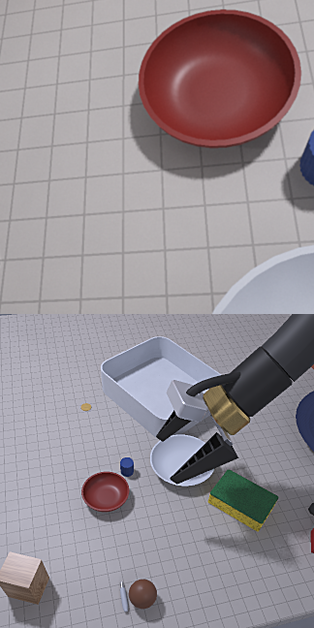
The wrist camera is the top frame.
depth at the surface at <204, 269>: 0.194 m.
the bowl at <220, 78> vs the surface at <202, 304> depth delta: 0.042 m.
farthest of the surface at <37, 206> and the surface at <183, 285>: The surface at <37, 206>.
